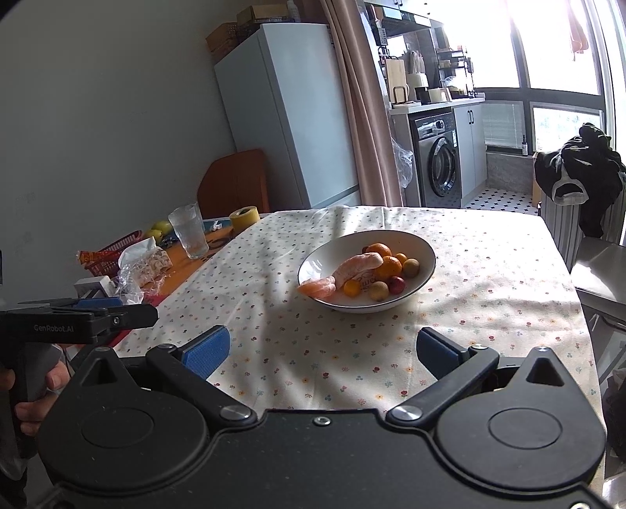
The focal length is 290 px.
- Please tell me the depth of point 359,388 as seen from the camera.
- Roughly 11.1 inches from the viewpoint.
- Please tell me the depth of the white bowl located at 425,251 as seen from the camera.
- Roughly 16.7 inches from the viewpoint.
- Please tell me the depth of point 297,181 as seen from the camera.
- Roughly 48.6 inches from the viewpoint.
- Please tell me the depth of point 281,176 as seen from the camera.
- Roughly 51.2 inches from the viewpoint.
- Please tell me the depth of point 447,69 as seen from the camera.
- Roughly 87.0 inches from the viewpoint.
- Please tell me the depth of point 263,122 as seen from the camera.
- Roughly 47.8 inches from the viewpoint.
